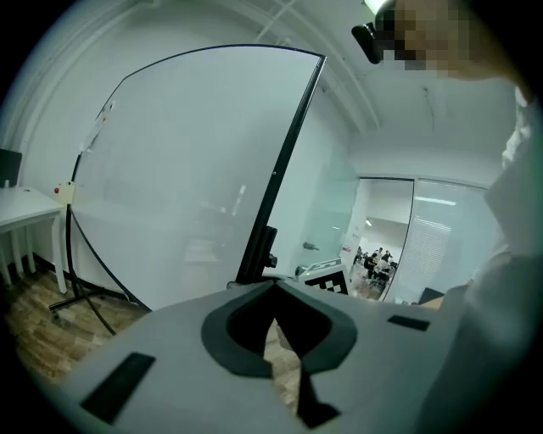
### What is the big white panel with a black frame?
a whiteboard

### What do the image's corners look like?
dark and vignetted

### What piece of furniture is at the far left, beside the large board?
A white table is to the left of the large board.

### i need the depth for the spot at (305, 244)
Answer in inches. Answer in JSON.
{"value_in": 59.3}

